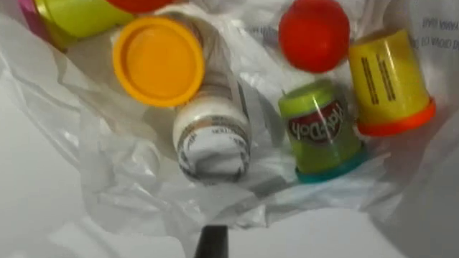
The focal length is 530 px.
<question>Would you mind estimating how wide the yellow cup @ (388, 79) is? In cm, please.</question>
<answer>Close to 4.2 cm.</answer>
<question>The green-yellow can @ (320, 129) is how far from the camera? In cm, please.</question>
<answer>I'd say 33.4 cm.</answer>
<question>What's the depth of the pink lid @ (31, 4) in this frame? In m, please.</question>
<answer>About 0.289 m from the camera.</answer>
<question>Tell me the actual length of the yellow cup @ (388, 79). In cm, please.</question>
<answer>I'd say 6.0 cm.</answer>
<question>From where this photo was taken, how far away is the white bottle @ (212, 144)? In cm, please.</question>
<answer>Estimated at 28.9 cm.</answer>
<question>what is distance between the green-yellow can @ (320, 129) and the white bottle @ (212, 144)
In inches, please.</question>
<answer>Around 3.1 in.</answer>
